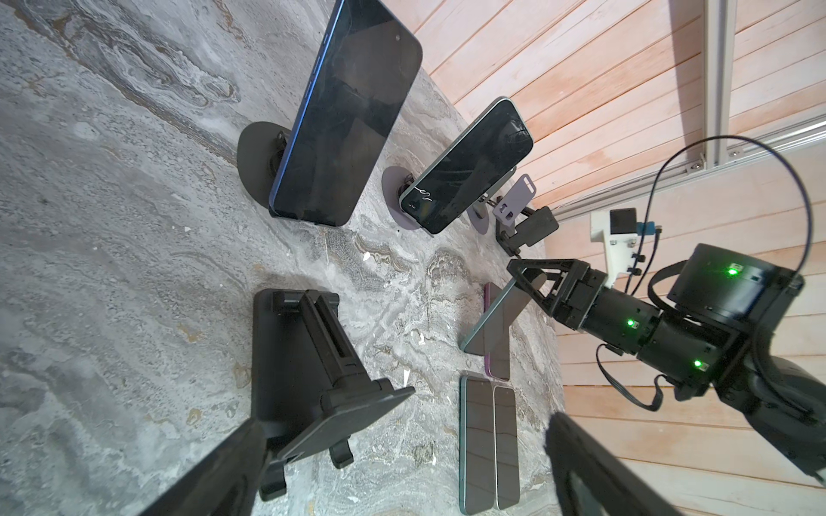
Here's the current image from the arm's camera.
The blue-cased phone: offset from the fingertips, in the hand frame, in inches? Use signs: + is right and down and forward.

-1.6, -3.4, 6.1

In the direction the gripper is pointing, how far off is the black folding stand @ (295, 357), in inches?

4.2

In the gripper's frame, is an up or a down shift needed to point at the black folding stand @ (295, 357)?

down

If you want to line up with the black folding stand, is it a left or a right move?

left

